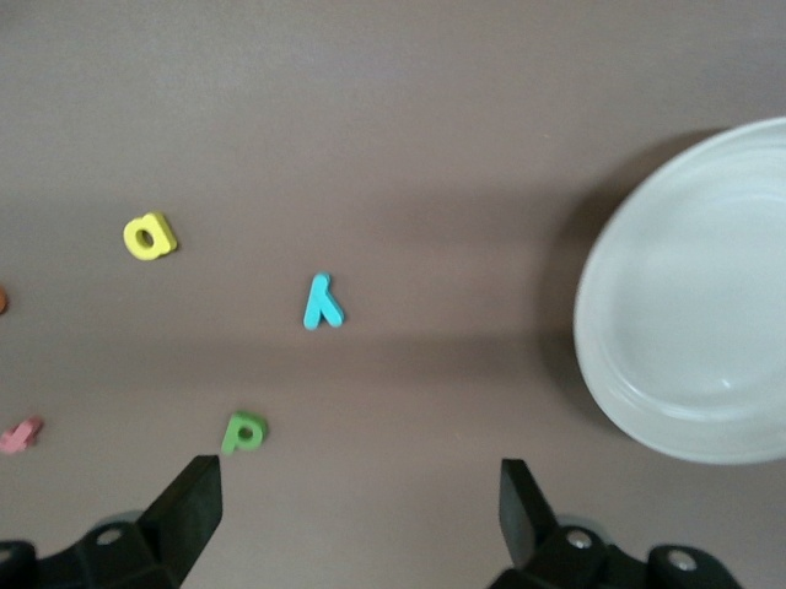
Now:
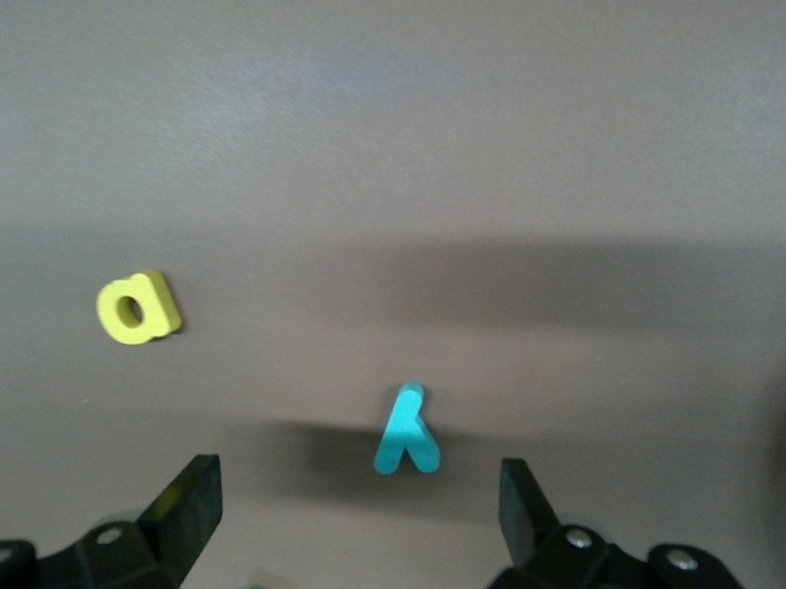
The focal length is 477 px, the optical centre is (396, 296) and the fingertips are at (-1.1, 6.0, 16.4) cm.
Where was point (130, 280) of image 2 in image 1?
[143, 218]
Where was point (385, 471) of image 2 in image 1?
[310, 328]
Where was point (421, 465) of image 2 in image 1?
[331, 321]
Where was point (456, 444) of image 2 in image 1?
[353, 308]
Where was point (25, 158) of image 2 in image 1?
[65, 145]
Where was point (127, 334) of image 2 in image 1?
[143, 253]
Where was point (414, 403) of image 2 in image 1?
[323, 283]
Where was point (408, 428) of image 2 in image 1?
[321, 300]
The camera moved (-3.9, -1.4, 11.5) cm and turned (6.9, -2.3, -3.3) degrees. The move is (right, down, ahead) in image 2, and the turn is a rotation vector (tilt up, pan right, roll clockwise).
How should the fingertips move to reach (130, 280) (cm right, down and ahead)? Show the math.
Match in image 1: (143, 218)
Lens distortion: small
Corrected for the turn = (143, 218) rotated by (-6.9, 2.3, 3.3) degrees = (173, 264)
Disparity in x = 173 - 130 = 43 px
Pixels from centre = 173 - 396 = -223 px
Depth = (focal length · move right - pixels from centre · move ahead) / disparity = (477 · (-3.9) - (-223) · 11.5) / 43 = (-1860.3 - (-2564.5)) / 43 = 704.2 / 43 = 16.4 cm
Right of the camera = (x - centre x) · depth / focal length = (130 - 396) · 16.4 / 477 = -9.1 cm
Down from the camera = (y - centre y) · depth / focal length = (280 - 296) · 16.4 / 477 = -0.6 cm
From the fingertips = (right, down, depth) - fingertips = (-9.1, -0.6, 16.4) - (-1.1, 6.0, 16.4) = (-8.0, -6.6, 0.0) cm
Is that point where the fingertips would close? no
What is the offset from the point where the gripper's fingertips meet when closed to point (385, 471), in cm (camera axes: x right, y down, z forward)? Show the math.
Match in image 1: (310, 328)
Lens distortion: small
Corrected for the turn = (310, 328) rotated by (-6.9, 2.3, 3.3) degrees = (325, 381)
Disparity in y = 381 - 471 = -90 px
Pixels from centre = 381 - 296 = 85 px
Depth = (focal length · move down - pixels from centre · move ahead) / disparity = (477 · (-1.4) - 85 · 11.5) / (-90) = (-667.8 - 977.5) / (-90) = -1645.3 / (-90) = 18.3 cm
Right of the camera = (x - centre x) · depth / focal length = (385 - 396) · 18.3 / 477 = -0.4 cm
Down from the camera = (y - centre y) · depth / focal length = (471 - 296) · 18.3 / 477 = 6.7 cm
From the fingertips = (right, down, depth) - fingertips = (-0.4, 6.7, 18.3) - (-1.1, 6.0, 16.4) = (0.7, 0.7, 1.9) cm
Is that point where the fingertips would close? no
